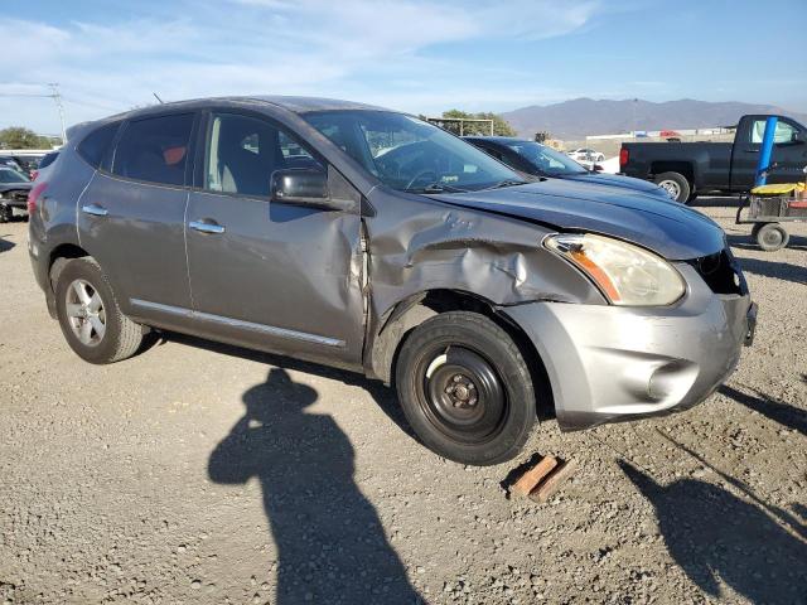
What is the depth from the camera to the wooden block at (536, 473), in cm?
288.9
